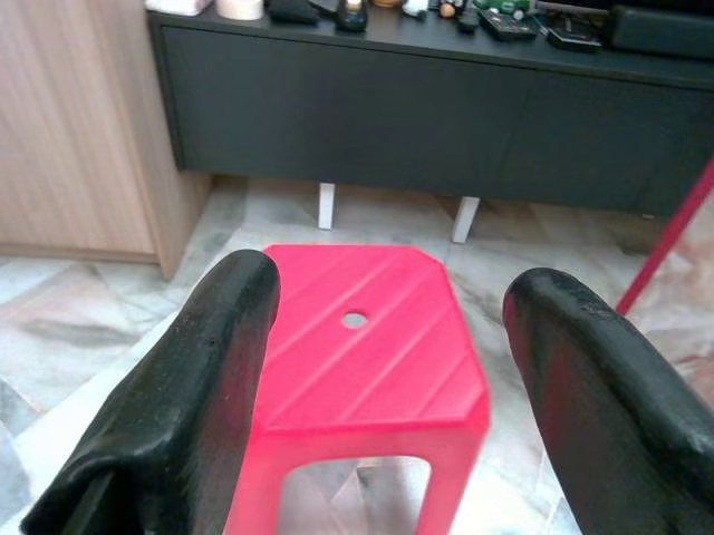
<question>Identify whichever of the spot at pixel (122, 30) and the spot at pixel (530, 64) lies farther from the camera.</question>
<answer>The spot at pixel (530, 64)</answer>
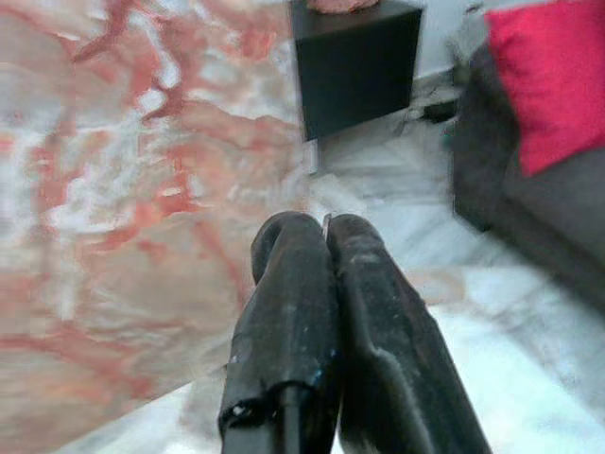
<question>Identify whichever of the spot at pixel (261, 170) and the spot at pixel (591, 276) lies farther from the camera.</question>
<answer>The spot at pixel (591, 276)</answer>
